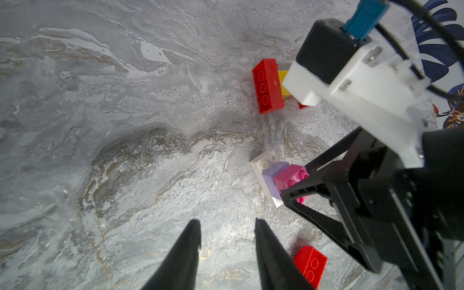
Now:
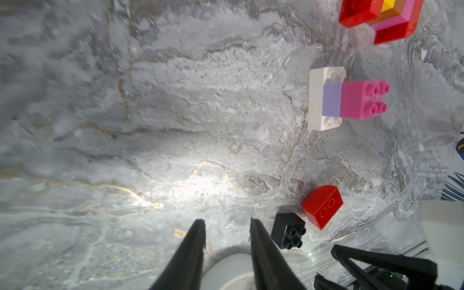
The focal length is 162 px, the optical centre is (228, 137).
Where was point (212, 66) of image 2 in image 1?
[165, 203]
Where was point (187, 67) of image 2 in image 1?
[145, 215]
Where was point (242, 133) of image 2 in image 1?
[207, 238]
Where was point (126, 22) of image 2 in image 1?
[93, 211]
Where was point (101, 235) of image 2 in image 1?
out of view
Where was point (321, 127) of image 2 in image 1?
[276, 205]
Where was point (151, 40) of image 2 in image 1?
[114, 212]
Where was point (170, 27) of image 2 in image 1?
[125, 196]
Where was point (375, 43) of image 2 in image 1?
[300, 107]
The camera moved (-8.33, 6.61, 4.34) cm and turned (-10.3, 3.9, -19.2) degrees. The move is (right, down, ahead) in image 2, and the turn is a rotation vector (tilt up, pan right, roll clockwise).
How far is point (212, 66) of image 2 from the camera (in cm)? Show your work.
Match in image 1: (165, 203)
Lens distortion: small, but non-square pixels can throw off triangulation
Depth ≈ 14.1 cm
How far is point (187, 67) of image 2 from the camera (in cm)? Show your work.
Match in image 1: (145, 215)
Lens distortion: small, but non-square pixels can throw off triangulation
Depth ≈ 13.3 cm
